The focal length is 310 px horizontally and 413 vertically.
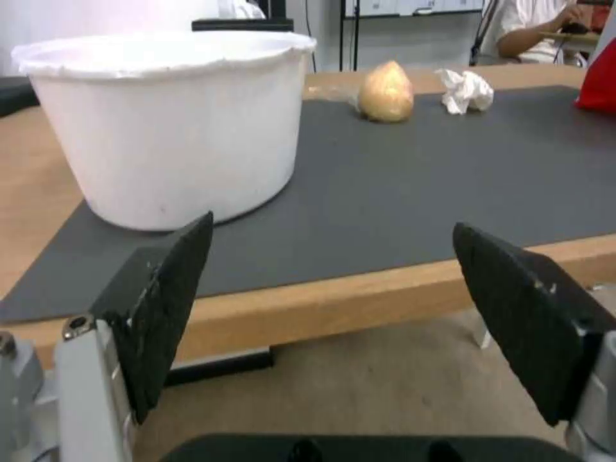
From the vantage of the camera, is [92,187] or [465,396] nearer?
[92,187]

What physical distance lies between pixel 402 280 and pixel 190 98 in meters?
0.16

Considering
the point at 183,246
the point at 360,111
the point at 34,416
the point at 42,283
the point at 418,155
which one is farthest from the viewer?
the point at 360,111

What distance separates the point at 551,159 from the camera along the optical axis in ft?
1.10

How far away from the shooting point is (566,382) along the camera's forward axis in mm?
75

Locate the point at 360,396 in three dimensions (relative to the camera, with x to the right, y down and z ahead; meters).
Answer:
(0.178, 0.421, 1.063)

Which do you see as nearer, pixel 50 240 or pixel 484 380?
pixel 50 240

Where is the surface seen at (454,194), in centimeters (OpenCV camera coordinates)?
(13.1, -2.6, 27.9)

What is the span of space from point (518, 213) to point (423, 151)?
0.12 metres

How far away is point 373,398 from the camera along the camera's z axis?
3.474 ft

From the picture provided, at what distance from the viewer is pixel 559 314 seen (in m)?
0.08

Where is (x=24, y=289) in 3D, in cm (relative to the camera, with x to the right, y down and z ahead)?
(-17.7, 2.6, 19.1)

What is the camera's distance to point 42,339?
6.61 inches

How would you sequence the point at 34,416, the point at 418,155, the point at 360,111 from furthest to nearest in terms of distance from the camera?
the point at 360,111 → the point at 418,155 → the point at 34,416

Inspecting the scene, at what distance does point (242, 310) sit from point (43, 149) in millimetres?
354

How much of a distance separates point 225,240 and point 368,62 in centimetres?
305.5

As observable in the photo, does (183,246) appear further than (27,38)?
No

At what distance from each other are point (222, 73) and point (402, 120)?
309mm

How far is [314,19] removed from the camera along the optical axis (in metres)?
2.76

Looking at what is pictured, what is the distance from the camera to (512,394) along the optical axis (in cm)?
107.2

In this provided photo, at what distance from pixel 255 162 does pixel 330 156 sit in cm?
12.6

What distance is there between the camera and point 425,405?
1040 millimetres

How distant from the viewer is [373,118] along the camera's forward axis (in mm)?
430
